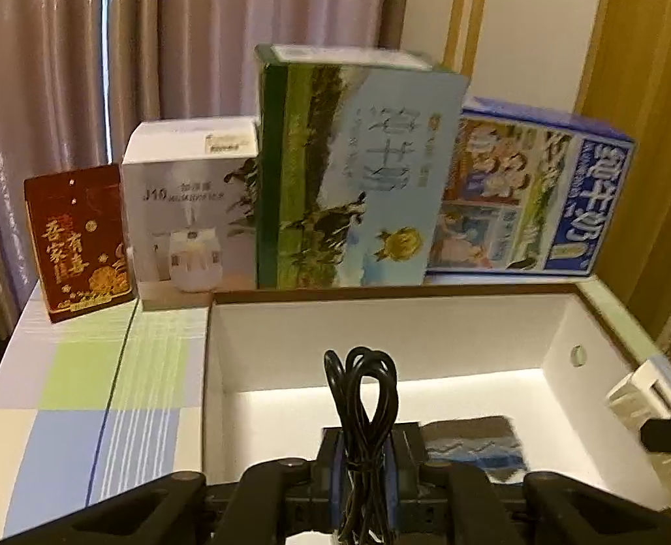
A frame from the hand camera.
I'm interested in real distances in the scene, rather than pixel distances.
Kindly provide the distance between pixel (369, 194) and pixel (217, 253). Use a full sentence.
In the real scene, pixel (369, 194) and pixel (217, 253) are separated by 0.167 m, point to point.
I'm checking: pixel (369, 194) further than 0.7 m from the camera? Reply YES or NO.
NO.
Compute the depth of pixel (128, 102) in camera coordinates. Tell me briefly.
The distance between the lens and pixel (128, 102) is 1.177 m.
